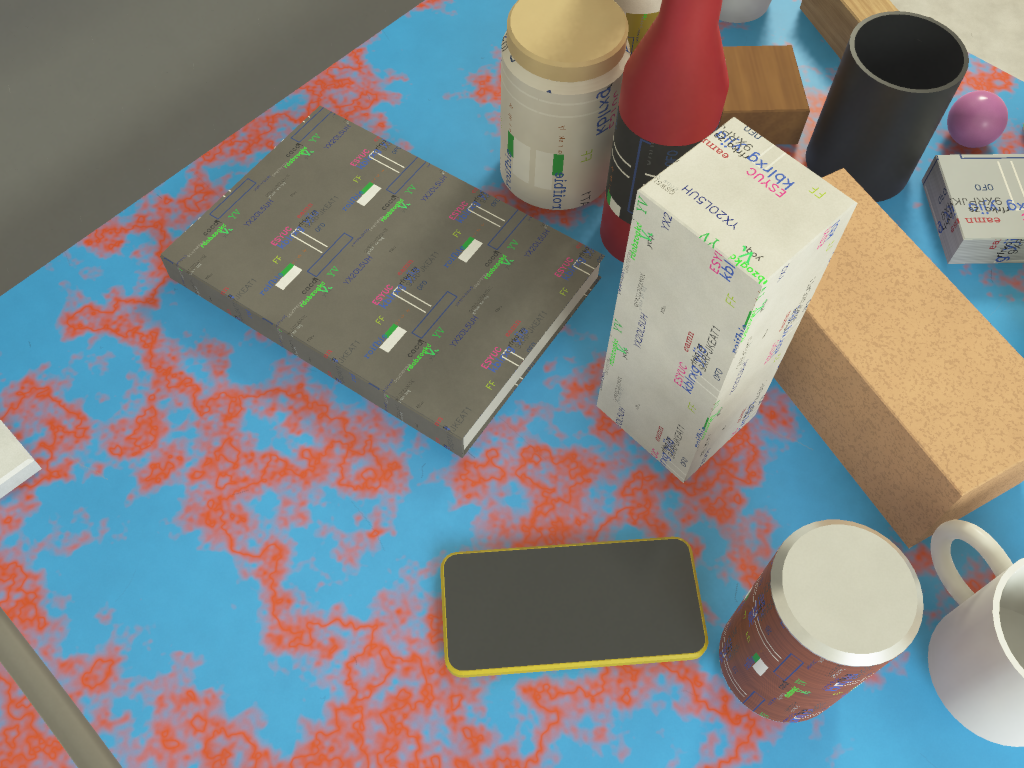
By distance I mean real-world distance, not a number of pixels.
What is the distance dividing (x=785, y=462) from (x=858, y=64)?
0.254m

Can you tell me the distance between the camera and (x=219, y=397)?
1.998ft

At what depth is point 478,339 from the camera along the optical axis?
1.985 feet

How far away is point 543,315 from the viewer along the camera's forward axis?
2.017 feet

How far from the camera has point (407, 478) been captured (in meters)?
0.584

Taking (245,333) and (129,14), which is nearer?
(245,333)

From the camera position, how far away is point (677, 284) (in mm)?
461

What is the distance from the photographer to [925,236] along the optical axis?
2.240ft

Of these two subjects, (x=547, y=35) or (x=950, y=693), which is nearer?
(x=950, y=693)

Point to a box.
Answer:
(906, 378)

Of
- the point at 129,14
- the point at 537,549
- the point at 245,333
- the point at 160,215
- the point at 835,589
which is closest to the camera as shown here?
the point at 835,589

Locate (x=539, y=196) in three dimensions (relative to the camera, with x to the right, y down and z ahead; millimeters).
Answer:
(19, -127, 672)

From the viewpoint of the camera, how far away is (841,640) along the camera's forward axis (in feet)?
1.366

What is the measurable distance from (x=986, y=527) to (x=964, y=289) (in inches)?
6.75

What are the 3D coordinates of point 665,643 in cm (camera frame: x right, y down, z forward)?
(8.2, 13.9, 52.9)

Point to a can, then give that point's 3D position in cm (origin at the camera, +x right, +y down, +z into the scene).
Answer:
(820, 620), at (13.1, 10.0, 42.1)

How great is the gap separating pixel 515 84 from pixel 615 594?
308mm

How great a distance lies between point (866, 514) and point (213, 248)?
0.434 metres

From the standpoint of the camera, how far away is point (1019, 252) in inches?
26.04
